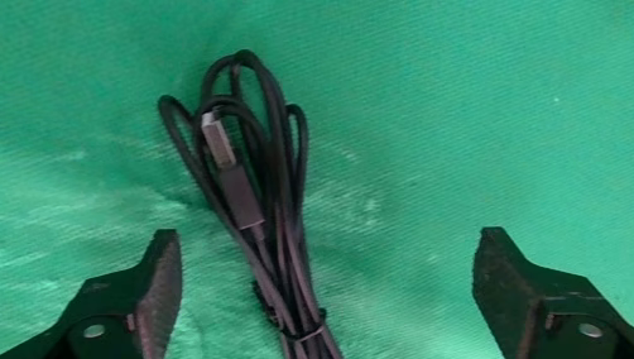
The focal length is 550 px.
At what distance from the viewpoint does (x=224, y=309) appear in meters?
0.16

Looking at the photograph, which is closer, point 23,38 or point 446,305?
point 23,38

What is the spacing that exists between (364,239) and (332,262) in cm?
1.2

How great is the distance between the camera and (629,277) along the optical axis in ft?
0.68

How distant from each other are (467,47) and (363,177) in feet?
0.17

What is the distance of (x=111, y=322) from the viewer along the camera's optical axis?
0.341 ft

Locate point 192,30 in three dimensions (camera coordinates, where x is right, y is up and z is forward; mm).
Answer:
(-33, 39, 150)

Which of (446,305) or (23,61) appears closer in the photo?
(23,61)

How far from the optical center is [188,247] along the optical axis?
15.8cm

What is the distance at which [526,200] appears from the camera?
188 millimetres

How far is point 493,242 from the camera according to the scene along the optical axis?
0.14 m

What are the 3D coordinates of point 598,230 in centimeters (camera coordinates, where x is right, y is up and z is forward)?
(10.1, -1.9, 20.0)

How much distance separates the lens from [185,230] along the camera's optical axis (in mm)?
157

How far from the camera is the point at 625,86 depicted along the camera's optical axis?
19.3 cm

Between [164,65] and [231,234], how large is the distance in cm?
4.9

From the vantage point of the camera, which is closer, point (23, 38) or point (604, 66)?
point (23, 38)

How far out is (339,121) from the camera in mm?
165

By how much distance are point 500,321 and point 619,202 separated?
9.3 centimetres

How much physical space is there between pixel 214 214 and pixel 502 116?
3.80 inches

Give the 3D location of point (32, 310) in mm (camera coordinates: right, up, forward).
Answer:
(-79, -36, 147)

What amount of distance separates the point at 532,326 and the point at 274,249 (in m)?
0.07
